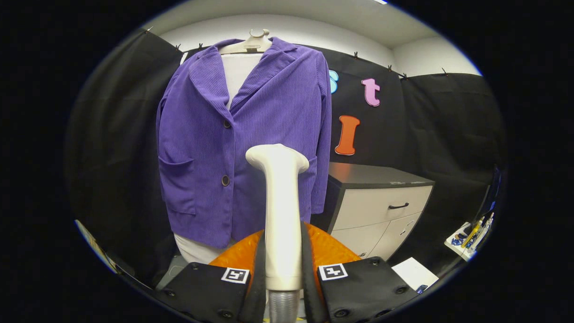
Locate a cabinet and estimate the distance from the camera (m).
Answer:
[380,207], 0.417 m

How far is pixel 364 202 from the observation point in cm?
39.5

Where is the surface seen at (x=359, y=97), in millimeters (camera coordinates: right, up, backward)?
(564, 576, -1006)

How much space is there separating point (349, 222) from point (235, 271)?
435mm

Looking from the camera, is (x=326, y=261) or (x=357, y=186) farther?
(x=357, y=186)

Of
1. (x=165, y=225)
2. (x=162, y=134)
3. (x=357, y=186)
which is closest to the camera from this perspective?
(x=162, y=134)

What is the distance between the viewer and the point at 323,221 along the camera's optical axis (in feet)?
1.384

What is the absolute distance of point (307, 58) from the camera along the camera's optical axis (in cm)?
32.7

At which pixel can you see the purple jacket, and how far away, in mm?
[243,141], 302 mm

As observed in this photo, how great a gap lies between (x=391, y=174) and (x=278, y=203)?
1.923 feet

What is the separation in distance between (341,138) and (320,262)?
3.522ft

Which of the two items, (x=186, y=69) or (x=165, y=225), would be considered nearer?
(x=186, y=69)

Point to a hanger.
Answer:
[255,42]

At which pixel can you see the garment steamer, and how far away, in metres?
[280, 212], 0.122 metres

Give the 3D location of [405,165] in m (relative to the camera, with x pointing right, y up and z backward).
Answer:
(1.056, -0.032, -1.084)

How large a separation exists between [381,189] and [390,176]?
142 millimetres

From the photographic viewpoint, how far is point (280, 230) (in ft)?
0.354

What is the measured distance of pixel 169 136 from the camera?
28.3 cm

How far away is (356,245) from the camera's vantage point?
18.19 inches

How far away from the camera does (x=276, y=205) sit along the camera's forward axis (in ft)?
0.418

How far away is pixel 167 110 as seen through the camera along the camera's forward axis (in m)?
0.273
